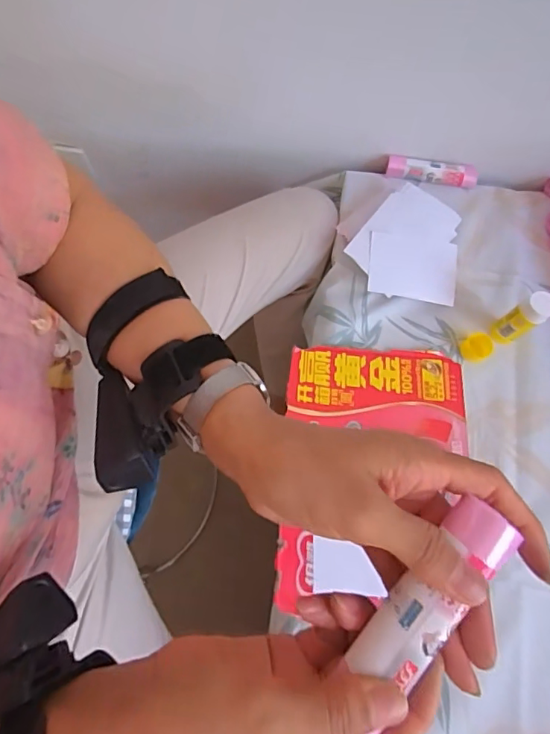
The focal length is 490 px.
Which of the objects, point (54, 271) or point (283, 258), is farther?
point (283, 258)

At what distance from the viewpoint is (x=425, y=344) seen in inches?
24.27

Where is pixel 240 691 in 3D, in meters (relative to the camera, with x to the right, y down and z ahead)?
(-0.016, 0.135, 0.250)

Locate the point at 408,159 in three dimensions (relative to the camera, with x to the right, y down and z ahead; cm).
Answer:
(18.3, -29.0, 64.1)

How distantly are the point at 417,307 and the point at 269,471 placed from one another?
434 millimetres

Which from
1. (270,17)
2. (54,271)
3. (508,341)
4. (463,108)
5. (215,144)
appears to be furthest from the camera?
(215,144)

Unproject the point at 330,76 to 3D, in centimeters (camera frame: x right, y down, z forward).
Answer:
(6.5, -34.0, 51.9)

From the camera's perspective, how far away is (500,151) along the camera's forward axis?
60.4 cm

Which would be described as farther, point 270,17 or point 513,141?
point 513,141

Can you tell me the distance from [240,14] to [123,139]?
299mm

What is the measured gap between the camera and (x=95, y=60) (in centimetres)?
53.2

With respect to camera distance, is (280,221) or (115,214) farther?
(280,221)

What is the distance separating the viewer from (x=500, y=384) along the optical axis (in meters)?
0.617

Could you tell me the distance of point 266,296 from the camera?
0.638m

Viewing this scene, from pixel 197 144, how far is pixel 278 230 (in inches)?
7.99

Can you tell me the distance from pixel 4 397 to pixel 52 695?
152 mm

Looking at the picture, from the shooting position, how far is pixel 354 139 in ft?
2.045

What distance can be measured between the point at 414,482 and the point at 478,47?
438 millimetres

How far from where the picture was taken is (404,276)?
60.2 cm

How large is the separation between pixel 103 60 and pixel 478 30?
1.387ft

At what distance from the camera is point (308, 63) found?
1.648ft

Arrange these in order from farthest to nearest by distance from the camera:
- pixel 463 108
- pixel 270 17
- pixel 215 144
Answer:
pixel 215 144
pixel 463 108
pixel 270 17

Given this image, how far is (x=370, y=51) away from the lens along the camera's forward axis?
0.470 meters
